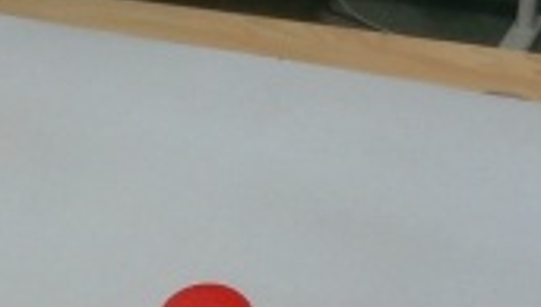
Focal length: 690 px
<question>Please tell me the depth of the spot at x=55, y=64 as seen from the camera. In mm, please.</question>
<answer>532 mm</answer>
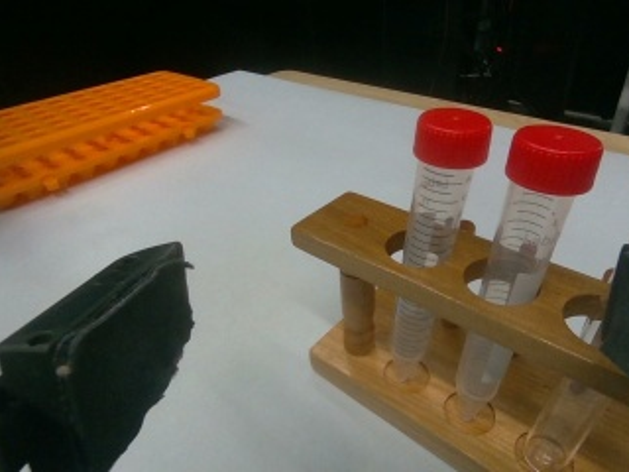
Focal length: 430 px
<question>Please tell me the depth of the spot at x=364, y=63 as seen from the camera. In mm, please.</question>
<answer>1610 mm</answer>
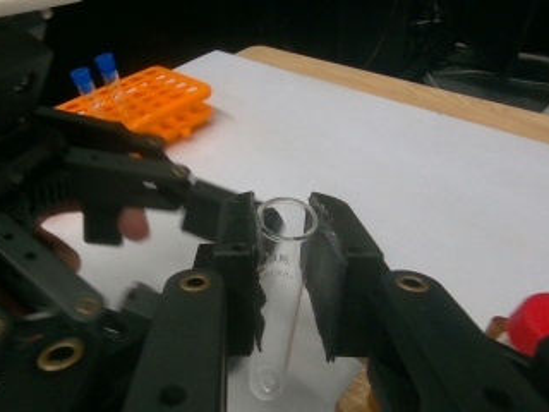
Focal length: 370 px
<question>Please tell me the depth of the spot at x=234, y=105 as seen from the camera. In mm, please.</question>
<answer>493 mm</answer>
